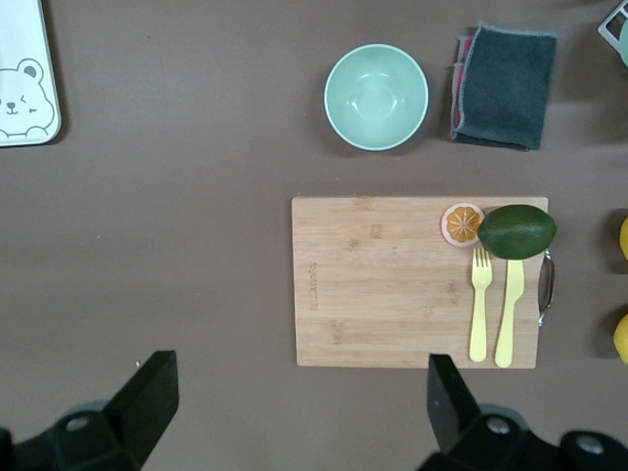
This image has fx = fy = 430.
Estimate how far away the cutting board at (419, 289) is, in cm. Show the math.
Real size ≈ 23.8 cm
Endpoints: (419, 197), (419, 368)
Size in the image = 368 - 197 = 171 px
Depth = focal length × real size / size in the image = 430 × 23.8 / 171 = 59.8 cm
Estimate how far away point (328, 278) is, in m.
0.575
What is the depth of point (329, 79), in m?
0.502
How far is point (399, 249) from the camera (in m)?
0.562
